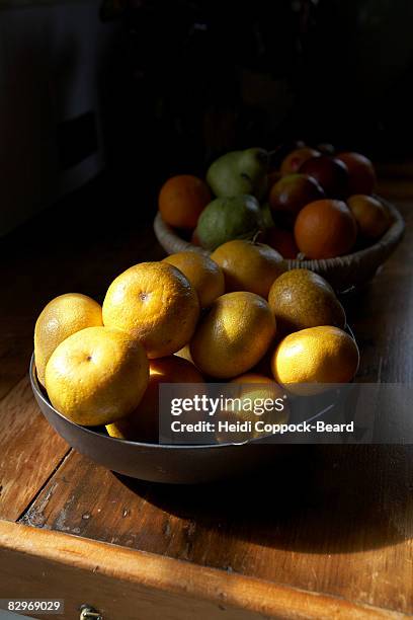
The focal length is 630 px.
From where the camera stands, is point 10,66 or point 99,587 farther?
point 10,66

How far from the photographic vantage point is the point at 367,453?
0.62m

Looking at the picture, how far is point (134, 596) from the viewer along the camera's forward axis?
0.51 meters

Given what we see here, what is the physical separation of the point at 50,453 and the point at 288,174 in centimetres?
63

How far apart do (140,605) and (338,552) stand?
17 cm

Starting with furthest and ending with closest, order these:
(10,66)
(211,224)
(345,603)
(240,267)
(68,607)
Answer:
(10,66) → (211,224) → (240,267) → (68,607) → (345,603)

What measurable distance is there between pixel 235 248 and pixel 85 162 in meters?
1.17

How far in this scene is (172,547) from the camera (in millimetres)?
520

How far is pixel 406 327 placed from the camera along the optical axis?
2.91 ft

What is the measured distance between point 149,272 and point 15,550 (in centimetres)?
26

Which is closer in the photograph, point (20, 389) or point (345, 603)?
point (345, 603)

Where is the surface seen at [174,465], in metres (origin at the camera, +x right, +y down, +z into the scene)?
(-0.03, 0.13, 0.50)

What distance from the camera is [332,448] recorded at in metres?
0.63

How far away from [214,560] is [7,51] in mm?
1207

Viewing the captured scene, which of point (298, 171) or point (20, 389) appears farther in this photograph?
point (298, 171)

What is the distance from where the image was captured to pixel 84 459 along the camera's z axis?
63 centimetres

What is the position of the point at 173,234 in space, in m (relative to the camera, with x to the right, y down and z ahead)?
(-0.05, -0.12, 0.99)

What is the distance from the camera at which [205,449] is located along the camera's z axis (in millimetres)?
493

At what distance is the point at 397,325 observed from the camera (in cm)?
89

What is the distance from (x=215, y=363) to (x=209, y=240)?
0.40 metres

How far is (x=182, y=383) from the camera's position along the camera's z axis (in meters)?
0.54

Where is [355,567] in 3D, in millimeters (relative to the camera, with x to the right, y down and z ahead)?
(118, 203, 494)

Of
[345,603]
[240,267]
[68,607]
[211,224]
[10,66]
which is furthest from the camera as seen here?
[10,66]
